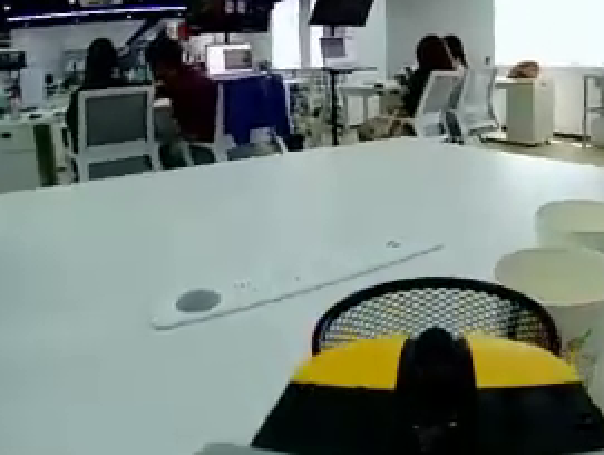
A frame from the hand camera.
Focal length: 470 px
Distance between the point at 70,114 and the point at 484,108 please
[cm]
Somewhere around 294.1 cm.
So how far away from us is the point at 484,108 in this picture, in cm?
334.8 cm.
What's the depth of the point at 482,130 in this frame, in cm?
Roughly 344.4 cm from the viewpoint.
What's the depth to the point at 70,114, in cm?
The point at 70,114 sits about 240.1 cm away.
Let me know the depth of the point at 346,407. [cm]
About 8.2 cm from the camera.
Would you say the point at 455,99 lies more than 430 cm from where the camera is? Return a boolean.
False
